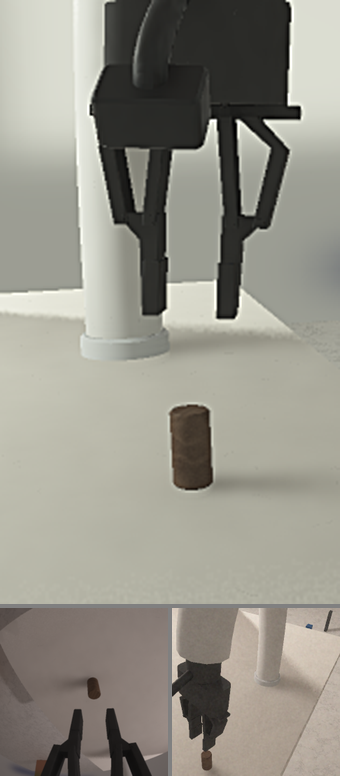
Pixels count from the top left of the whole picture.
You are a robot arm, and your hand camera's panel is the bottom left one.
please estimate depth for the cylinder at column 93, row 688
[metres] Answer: 0.18m
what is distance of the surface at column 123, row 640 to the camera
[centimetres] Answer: 17cm
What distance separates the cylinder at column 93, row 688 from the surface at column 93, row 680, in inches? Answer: 1in
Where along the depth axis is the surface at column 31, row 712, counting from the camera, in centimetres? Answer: 137cm
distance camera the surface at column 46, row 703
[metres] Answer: 0.26m
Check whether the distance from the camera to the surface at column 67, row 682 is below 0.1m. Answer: No
